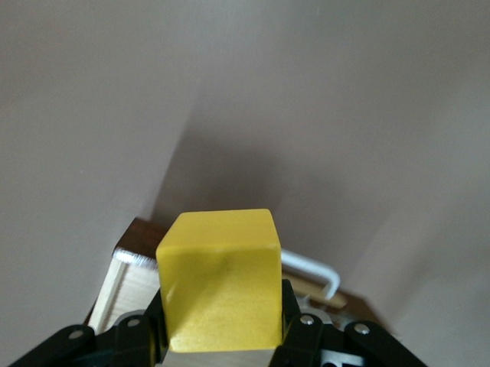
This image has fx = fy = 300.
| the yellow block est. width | 4.7 cm |
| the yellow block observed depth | 11.4 cm |
